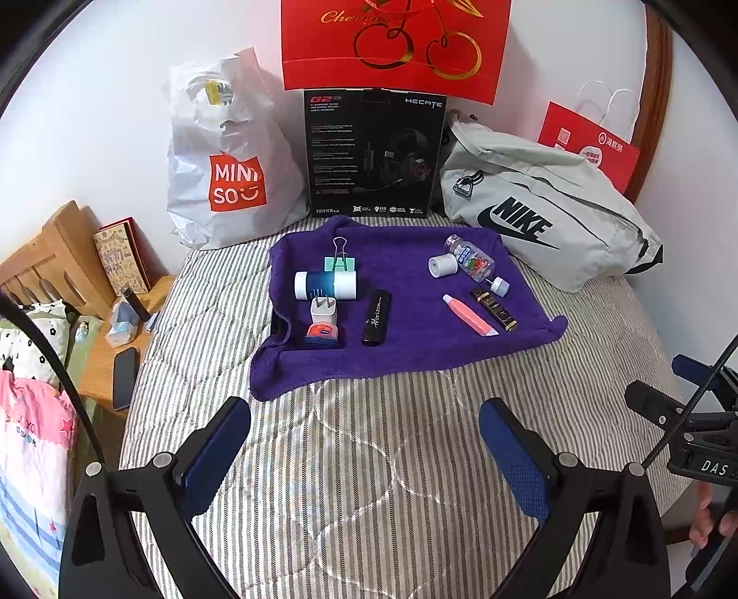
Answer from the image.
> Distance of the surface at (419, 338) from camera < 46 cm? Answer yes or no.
yes
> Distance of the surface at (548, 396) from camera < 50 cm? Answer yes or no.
yes
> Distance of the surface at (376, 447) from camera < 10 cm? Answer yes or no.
no
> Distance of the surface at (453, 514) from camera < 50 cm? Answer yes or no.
yes
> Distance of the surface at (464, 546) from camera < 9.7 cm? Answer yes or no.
no
